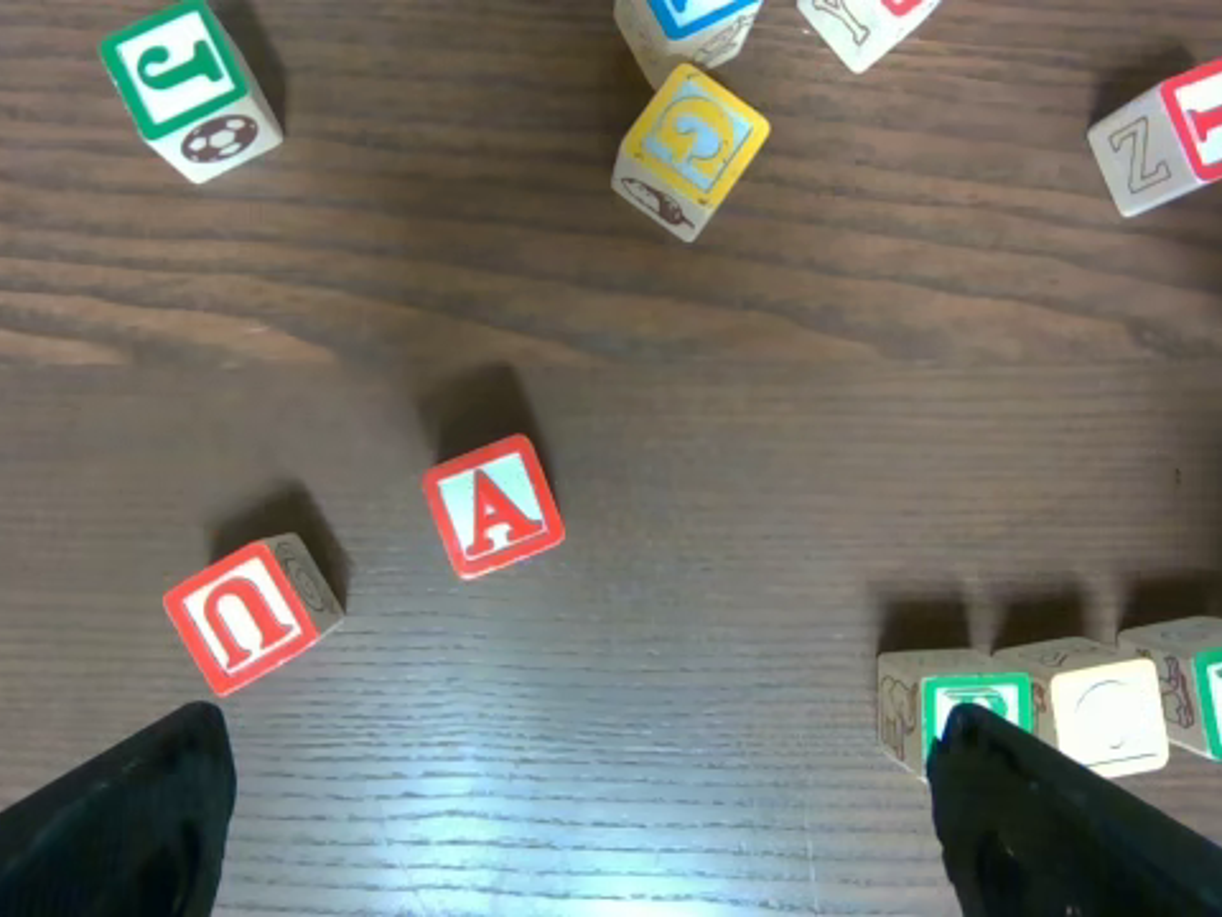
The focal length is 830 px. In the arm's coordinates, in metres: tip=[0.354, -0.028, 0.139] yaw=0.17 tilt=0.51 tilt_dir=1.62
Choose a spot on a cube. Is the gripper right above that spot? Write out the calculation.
Cube: at (691, 143)
Where the gripper would land: (539, 600)
Error right in the picture ≈ 0.038 m
Error up in the picture ≈ 0.122 m
Picture right, in the arm's axes = (cos(yaw), sin(yaw)) = (cos(0.17), sin(0.17)) = (0.986, 0.169)
Picture up, in the arm's axes = (-sin(yaw), cos(yaw)) = (-0.169, 0.986)
Move = error right × picture right + error up × picture up = 0.038 × (0.986, 0.169) + 0.122 × (-0.169, 0.986) = (0.017, 0.127) m
Target = tip + move = (0.354, -0.028) + (0.017, 0.127) = (0.371, 0.099) m
Length of the move = √(0.017² + 0.127²) = 0.128 m
Lined up (within 0.02 m)? 0.128 ≥ 0.02, so no
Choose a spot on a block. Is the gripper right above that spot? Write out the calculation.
Block: at (176, 67)
Where the gripper would land: (539, 600)
Error right in the picture ≈ -0.096 m
Error up in the picture ≈ 0.139 m
Picture right, in the arm's axes = (cos(yaw), sin(yaw)) = (cos(0.17), sin(0.17)) = (0.986, 0.169)
Picture up, in the arm's axes = (-sin(yaw), cos(yaw)) = (-0.169, 0.986)
Move = error right × picture right + error up × picture up = -0.096 × (0.986, 0.169) + 0.139 × (-0.169, 0.986) = (-0.118, 0.121) m
Target = tip + move = (0.354, -0.028) + (-0.118, 0.121) = (0.236, 0.093) m
Length of the move = √((-0.118)² + 0.121²) = 0.169 m
Lined up (within 0.02 m)? 0.169 ≥ 0.02, so no
